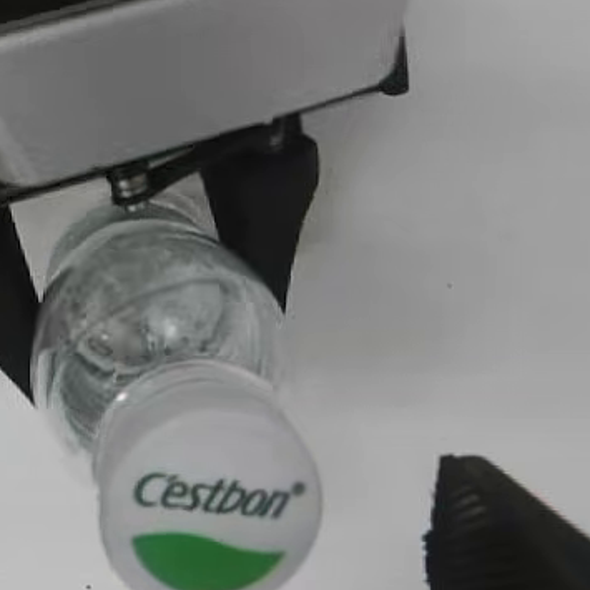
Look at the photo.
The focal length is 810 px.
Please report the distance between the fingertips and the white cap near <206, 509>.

Estimated at 1 cm.

